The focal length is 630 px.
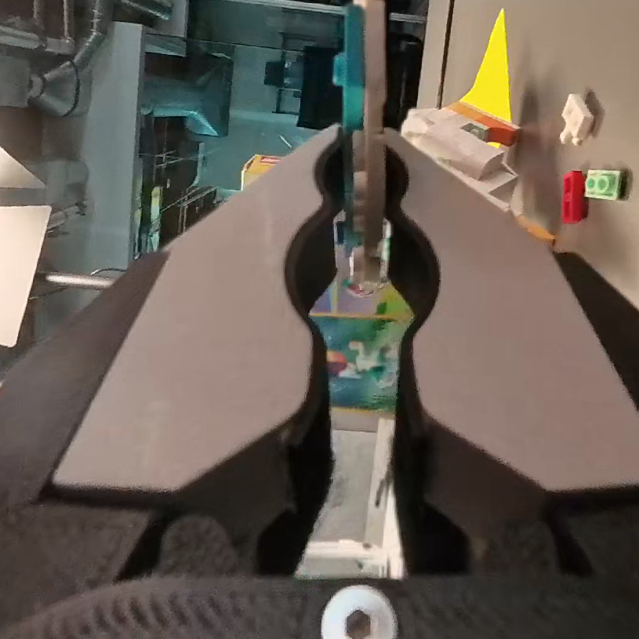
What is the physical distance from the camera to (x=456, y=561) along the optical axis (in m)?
0.23

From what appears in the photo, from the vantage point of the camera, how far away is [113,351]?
0.08m

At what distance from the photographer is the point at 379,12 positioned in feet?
0.32

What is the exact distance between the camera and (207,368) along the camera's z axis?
3.18 inches

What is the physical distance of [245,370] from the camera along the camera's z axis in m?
0.08

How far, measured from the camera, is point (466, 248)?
0.10 m

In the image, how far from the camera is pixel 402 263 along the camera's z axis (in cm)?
10.7
